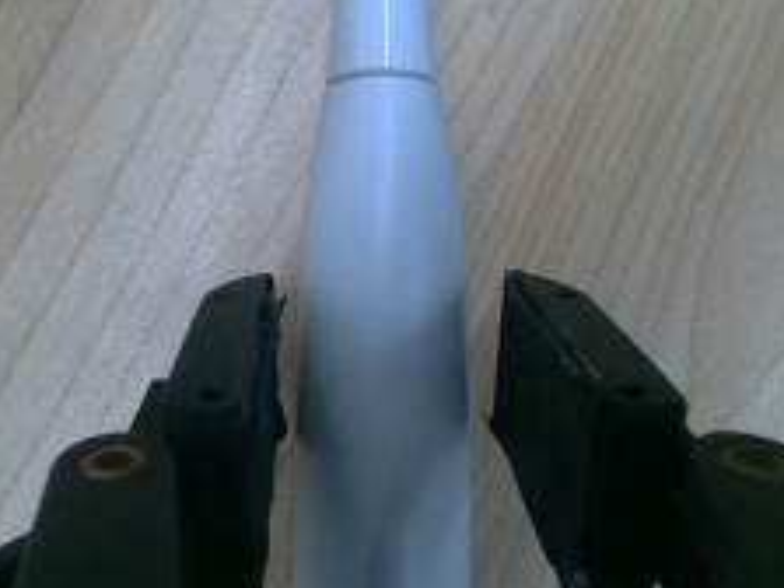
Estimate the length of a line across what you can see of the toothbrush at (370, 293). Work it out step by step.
Real size ≈ 2.0 cm
Edges: (302, 293), (463, 293)
Size in pixels = 463 − 302 = 161 px
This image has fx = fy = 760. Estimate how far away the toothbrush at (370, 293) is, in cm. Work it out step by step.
Distance = focal length × real size ÷ size in pixels = 760 × 2.0 ÷ 161 = 9.4 cm
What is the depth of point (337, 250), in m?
0.09
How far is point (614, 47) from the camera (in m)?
0.12
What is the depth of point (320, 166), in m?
0.10
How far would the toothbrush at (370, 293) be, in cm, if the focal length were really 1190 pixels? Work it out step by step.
Distance = focal length × real size ÷ size in pixels = 1190 × 2.0 ÷ 161 = 14.8 cm
